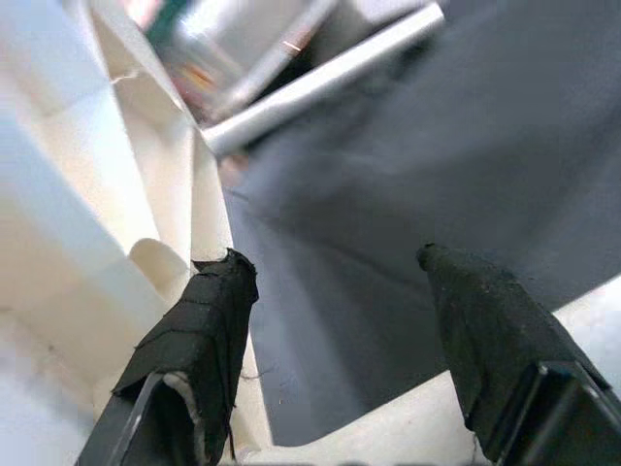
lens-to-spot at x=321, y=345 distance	29.4 centimetres
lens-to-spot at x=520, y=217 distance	25.3 centimetres
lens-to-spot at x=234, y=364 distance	8.1 centimetres
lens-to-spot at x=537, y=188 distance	25.9 centimetres
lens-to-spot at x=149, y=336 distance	6.8 centimetres
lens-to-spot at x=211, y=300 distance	7.5 centimetres
